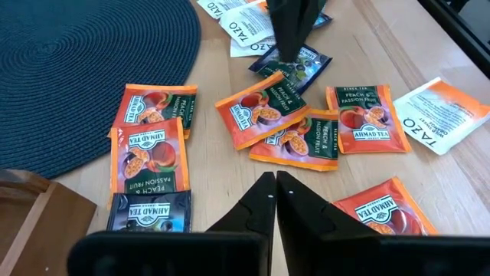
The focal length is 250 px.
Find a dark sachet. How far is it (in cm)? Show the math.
Pixel: (155, 211)
Endpoints: (110, 211), (190, 211)
Size in pixels = 190 - 110 = 80 px
True size ≈ 6.3 cm
Distance = focal length × true size / size in pixels = 250 × 6.3 / 80 = 19.7 cm
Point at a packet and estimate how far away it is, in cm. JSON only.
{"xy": [371, 133], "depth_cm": 22.6}
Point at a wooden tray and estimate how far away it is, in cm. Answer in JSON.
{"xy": [47, 213], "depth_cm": 15.4}
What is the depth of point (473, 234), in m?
0.18
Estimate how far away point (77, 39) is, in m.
0.31
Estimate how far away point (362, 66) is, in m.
0.28
